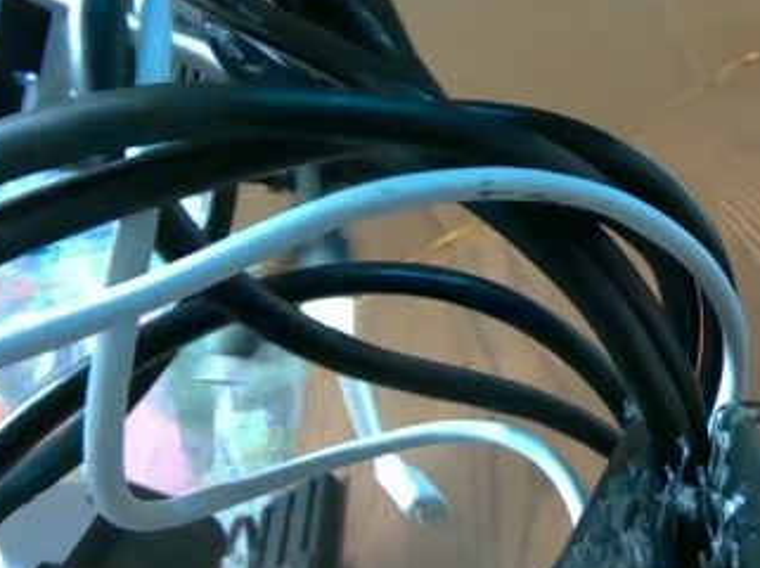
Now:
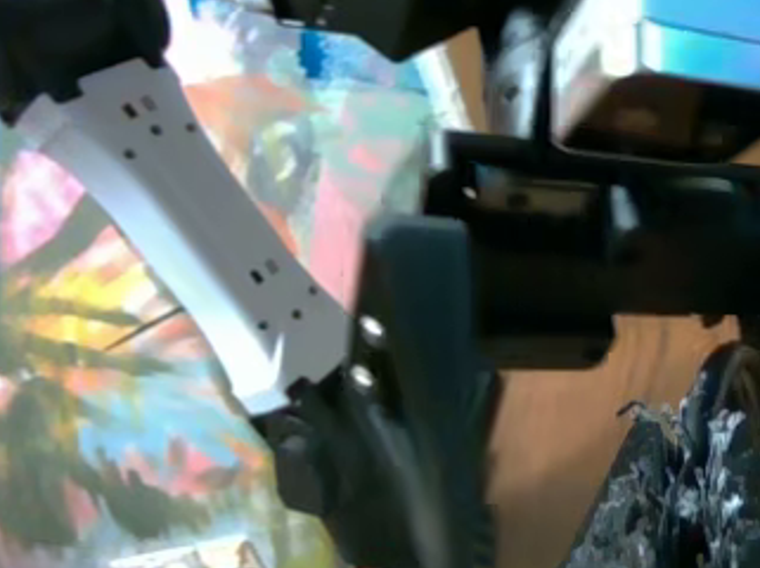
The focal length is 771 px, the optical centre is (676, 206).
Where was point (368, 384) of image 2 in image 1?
moved
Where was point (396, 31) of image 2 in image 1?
moved
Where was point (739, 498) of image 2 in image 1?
on the gripper
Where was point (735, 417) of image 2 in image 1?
on the gripper
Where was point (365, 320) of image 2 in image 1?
moved
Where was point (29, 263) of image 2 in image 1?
out of view
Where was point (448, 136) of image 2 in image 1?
moved
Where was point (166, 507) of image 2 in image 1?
out of view
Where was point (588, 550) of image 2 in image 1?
on the gripper
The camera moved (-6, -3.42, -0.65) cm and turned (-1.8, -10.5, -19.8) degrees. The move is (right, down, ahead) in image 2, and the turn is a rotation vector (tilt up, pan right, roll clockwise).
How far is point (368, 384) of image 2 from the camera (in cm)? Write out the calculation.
Same point in image 1: it moved, so can't triangulate
Depth by eye: about 17.8 cm
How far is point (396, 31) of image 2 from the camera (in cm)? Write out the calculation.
Same point in image 1: it moved, so can't triangulate
Depth by eye: about 24.3 cm
